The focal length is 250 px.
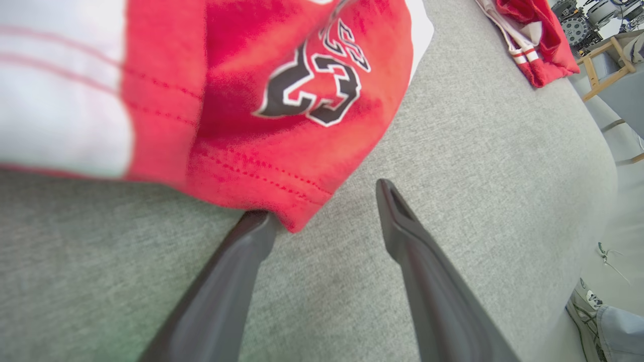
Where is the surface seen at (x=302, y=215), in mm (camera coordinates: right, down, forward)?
(-7, 16, 89)

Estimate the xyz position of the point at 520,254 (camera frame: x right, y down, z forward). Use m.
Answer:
(0.134, 0.055, 0.160)

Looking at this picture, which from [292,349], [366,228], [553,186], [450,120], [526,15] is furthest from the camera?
[526,15]

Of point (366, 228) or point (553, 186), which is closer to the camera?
point (366, 228)

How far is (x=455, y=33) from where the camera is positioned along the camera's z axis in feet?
0.73

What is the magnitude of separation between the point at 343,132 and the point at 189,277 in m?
0.07

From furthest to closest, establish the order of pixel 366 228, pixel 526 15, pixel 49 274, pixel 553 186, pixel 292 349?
pixel 526 15, pixel 553 186, pixel 366 228, pixel 292 349, pixel 49 274

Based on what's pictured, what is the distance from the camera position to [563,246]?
191 millimetres

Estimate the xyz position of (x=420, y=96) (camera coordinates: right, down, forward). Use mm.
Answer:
(65, -51, 161)

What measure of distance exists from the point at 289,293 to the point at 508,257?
145mm

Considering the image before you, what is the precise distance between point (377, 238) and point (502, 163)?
134mm

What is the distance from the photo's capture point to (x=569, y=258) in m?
0.19

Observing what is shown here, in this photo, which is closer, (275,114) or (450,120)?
(275,114)

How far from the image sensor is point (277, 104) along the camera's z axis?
69 mm

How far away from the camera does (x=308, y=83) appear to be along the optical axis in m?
0.07

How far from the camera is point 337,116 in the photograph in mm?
90

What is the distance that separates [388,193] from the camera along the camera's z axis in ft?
0.31

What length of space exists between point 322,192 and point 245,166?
2.9 cm

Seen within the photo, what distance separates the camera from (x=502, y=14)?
0.27 metres

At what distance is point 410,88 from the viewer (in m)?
0.16

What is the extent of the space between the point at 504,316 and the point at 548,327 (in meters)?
0.06

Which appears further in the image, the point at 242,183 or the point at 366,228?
the point at 366,228
